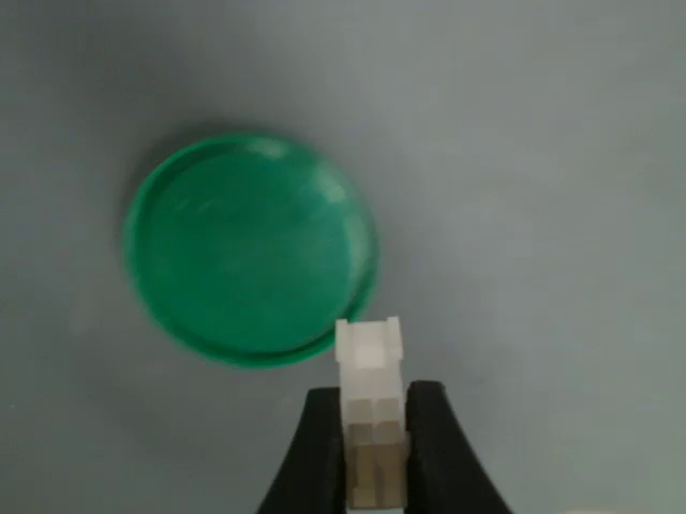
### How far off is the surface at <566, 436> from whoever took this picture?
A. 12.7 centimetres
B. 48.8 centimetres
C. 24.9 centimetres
C

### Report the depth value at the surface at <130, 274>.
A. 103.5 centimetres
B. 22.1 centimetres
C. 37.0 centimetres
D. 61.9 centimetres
B

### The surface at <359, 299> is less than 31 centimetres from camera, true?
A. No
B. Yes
B

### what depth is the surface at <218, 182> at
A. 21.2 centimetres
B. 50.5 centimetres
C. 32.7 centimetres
A

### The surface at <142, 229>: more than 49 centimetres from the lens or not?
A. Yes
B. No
B

